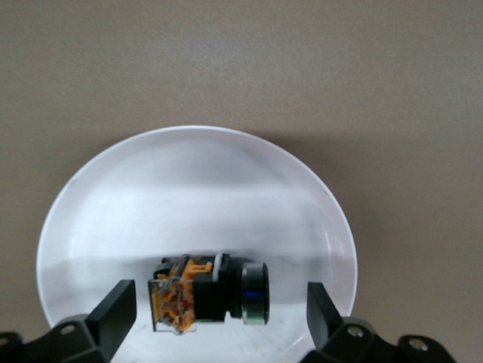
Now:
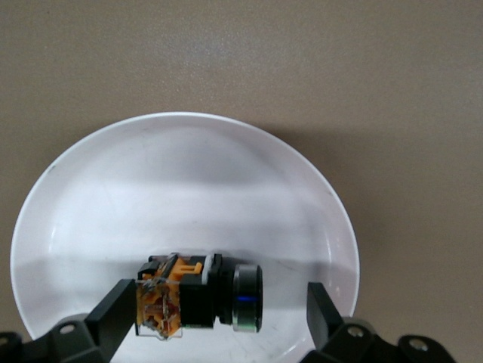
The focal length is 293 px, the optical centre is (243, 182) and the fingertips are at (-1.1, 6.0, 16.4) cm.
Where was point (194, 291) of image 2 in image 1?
[206, 288]
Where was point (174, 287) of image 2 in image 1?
[188, 285]
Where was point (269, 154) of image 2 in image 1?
[268, 159]
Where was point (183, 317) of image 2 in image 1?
[197, 312]
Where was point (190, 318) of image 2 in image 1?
[203, 313]
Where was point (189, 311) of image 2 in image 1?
[201, 306]
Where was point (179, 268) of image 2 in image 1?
[191, 267]
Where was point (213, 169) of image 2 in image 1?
[217, 175]
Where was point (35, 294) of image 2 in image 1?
[58, 295]
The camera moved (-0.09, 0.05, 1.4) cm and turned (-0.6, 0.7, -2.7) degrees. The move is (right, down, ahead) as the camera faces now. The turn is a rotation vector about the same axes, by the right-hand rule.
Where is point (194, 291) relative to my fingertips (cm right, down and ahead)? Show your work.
In image 1: (206, 288)
Lens distortion: small
Without the rotation = (206, 288) rotated by (0.6, -0.7, 2.7) degrees = (198, 283)
Shift in y = 283 − 291 = -8 px, too small to triangulate
Depth ≈ 14.5 cm
Right of the camera = (x − centre x) × depth / focal length = (194 − 243) × 14.5 / 293 = -2.4 cm
Down from the camera = (y − centre y) × depth / focal length = (291 − 182) × 14.5 / 293 = 5.4 cm
Offset = (right, down, depth) − fingertips = (-2.4, 5.4, 14.5) − (-1.1, 6.0, 16.4) = (-1.3, -0.6, -1.9) cm
Would the fingertips close on that exact spot? yes
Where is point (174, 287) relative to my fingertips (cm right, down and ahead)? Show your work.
In image 1: (188, 285)
Lens distortion: small
Without the rotation = (188, 285) rotated by (0.6, -0.7, 2.7) degrees = (180, 279)
Shift in y = 279 − 287 = -8 px, too small to triangulate
Depth ≈ 14.7 cm
Right of the camera = (x − centre x) × depth / focal length = (174 − 243) × 14.7 / 293 = -3.5 cm
Down from the camera = (y − centre y) × depth / focal length = (287 − 182) × 14.7 / 293 = 5.3 cm
Offset = (right, down, depth) − fingertips = (-3.5, 5.3, 14.7) − (-1.1, 6.0, 16.4) = (-2.4, -0.7, -1.7) cm
Would the fingertips close on that exact spot? maybe
